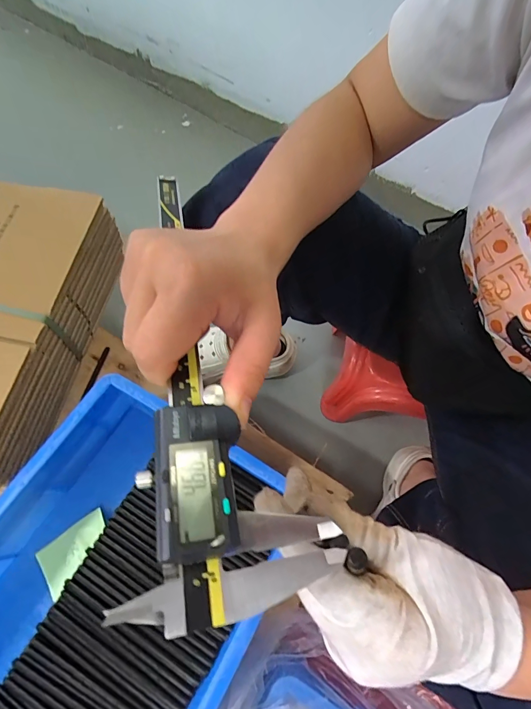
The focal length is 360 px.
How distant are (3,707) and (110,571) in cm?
17.3

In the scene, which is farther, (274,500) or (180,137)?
(180,137)

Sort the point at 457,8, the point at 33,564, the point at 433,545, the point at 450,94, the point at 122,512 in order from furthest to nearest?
the point at 33,564 > the point at 122,512 > the point at 450,94 > the point at 457,8 > the point at 433,545

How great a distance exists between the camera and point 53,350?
1.628 feet

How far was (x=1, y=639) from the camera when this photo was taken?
438 millimetres

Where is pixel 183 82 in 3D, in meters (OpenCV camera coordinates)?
(-0.248, -0.820, 1.080)

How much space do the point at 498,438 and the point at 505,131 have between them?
0.287 meters

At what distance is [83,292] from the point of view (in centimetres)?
54.2

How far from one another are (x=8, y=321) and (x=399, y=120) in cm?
49.7

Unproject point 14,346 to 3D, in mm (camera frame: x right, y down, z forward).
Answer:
(-317, -10, 451)

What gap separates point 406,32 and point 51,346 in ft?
1.649

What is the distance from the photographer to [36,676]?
1.278 ft

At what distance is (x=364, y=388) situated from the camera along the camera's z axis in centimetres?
59.2

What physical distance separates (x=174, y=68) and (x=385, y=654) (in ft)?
4.346

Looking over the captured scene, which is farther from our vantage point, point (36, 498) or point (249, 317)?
point (36, 498)

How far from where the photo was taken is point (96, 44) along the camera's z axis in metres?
1.242

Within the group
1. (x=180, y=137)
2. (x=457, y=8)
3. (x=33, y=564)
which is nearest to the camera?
(x=457, y=8)

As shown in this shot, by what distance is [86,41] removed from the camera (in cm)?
126.5

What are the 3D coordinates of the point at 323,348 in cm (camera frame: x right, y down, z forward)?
(12.3, -1.2, 75.1)

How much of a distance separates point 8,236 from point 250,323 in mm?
530

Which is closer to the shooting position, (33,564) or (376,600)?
(376,600)

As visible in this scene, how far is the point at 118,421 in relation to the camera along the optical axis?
0.515 meters

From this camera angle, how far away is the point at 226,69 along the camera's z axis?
86.6cm
